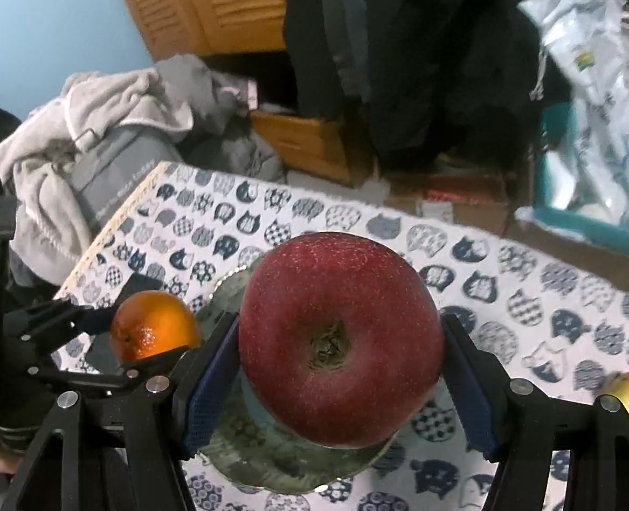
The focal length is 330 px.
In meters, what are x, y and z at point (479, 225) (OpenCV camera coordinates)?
(0.331, -0.058, 0.607)

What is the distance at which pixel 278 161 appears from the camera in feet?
3.214

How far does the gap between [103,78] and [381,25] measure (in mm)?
579

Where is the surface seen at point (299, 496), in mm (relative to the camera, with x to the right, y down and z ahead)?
(-18, 219, 244)

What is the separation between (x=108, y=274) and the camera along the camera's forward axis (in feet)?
1.539

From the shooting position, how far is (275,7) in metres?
0.559

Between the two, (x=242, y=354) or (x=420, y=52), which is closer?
(x=242, y=354)

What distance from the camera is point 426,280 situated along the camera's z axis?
32.6 cm

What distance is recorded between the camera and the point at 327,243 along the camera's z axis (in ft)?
0.353

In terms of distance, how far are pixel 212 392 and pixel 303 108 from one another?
0.639 meters

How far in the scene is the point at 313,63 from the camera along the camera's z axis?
53.8 cm

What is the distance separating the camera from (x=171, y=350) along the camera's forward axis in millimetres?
181

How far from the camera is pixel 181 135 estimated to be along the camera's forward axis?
616 millimetres

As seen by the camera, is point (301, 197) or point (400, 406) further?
point (301, 197)

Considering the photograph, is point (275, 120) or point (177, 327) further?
point (275, 120)

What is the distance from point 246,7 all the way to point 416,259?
676 mm

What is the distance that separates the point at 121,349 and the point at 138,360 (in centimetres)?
3.1

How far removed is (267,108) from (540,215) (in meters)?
0.804

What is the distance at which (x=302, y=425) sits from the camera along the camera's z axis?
0.092 meters

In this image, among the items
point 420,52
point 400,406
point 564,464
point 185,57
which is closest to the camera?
point 400,406

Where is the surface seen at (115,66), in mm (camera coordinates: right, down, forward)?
(-707, -633, 864)

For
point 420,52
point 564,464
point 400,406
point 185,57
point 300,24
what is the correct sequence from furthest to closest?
point 185,57, point 300,24, point 420,52, point 564,464, point 400,406

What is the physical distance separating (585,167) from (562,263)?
214mm
